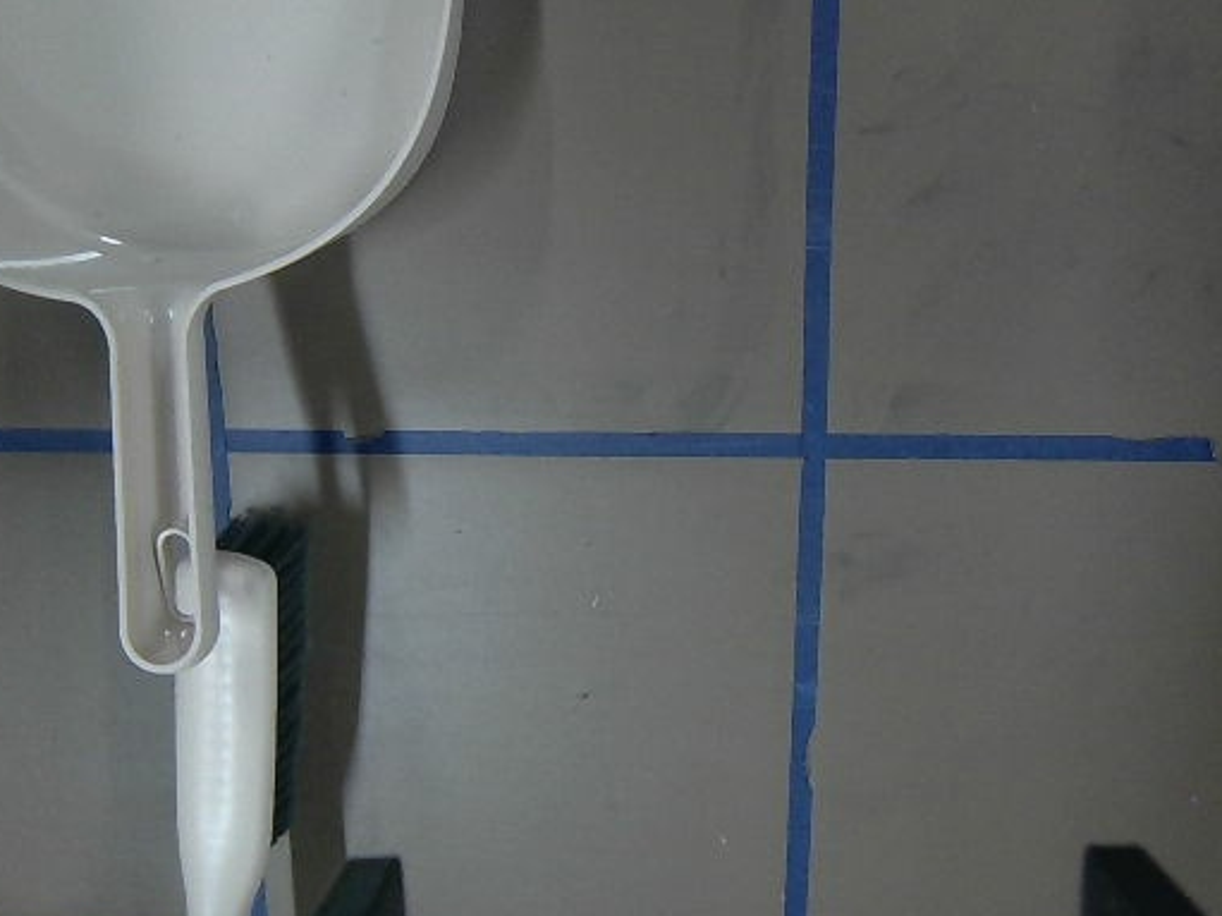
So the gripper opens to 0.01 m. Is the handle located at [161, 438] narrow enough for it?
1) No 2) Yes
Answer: 1
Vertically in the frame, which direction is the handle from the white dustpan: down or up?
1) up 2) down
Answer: 2
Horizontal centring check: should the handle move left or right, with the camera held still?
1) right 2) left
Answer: 1
